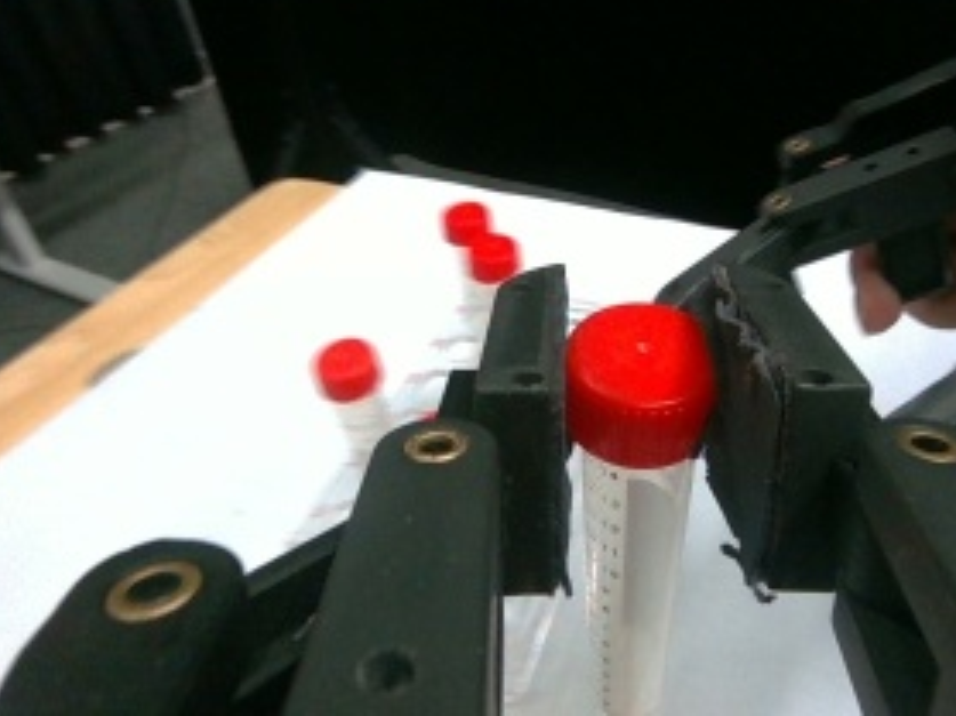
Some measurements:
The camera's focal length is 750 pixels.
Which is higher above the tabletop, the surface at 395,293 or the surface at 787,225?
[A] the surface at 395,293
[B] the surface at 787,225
[B]
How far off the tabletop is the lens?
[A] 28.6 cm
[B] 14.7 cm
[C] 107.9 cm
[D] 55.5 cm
[A]
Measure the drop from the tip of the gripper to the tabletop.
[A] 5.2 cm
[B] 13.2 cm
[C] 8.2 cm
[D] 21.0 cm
[D]
